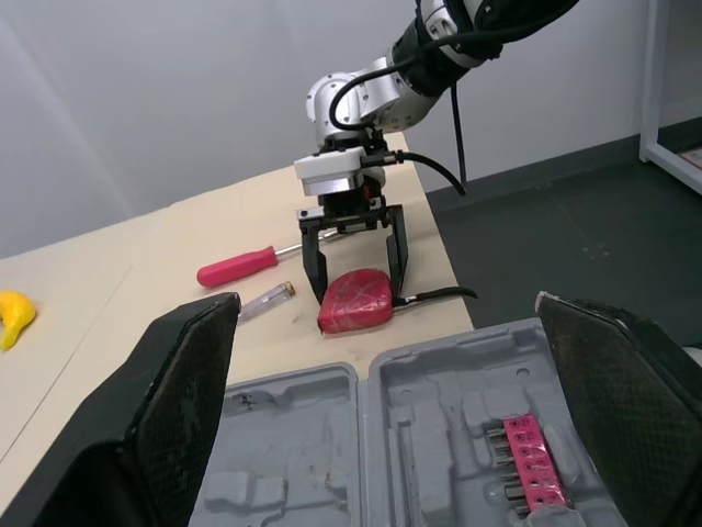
distance camera to the point at column 380, row 215 = 36.1 cm
measured depth of the point at column 632, row 423 = 6.9 cm
depth reading for the point at column 213, row 496 = 24.4 cm
estimated depth of the point at column 364, row 448 = 23.5 cm
the point at column 403, row 270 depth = 35.2 cm
